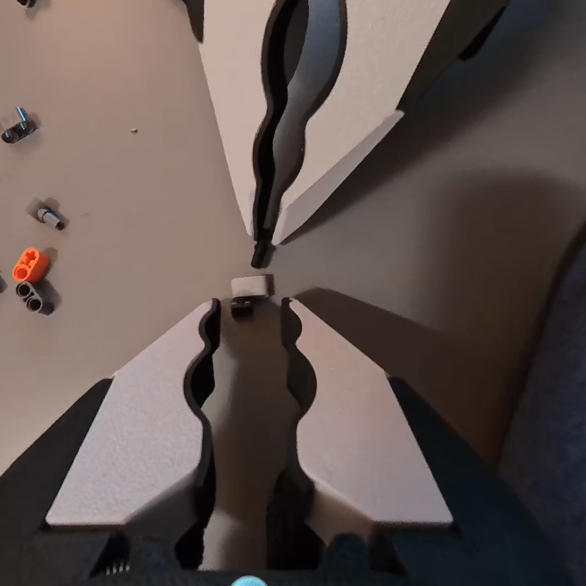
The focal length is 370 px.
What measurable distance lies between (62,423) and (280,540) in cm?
10.4

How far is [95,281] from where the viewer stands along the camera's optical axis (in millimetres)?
157

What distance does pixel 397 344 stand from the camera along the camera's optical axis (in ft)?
0.514

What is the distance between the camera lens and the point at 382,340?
15.7 centimetres

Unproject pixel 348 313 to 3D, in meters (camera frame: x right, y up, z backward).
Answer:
(0.022, -0.010, -0.159)

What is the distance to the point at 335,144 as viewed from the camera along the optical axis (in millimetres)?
122

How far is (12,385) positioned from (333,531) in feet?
0.492

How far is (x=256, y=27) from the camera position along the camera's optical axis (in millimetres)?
110

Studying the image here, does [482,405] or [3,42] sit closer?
[482,405]

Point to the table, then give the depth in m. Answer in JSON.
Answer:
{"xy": [105, 64], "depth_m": 0.181}

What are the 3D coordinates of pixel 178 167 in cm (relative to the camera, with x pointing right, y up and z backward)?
(-5.2, 5.4, -17.1)

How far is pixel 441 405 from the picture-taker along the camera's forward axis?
0.152 meters

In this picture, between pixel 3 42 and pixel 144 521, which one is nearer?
pixel 144 521

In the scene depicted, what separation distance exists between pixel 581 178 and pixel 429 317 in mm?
85

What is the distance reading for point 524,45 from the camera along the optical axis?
19.0 centimetres

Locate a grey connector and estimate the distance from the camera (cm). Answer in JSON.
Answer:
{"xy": [252, 286], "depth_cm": 15.5}

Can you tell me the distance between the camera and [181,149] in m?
0.173

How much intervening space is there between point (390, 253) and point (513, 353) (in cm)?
6.2
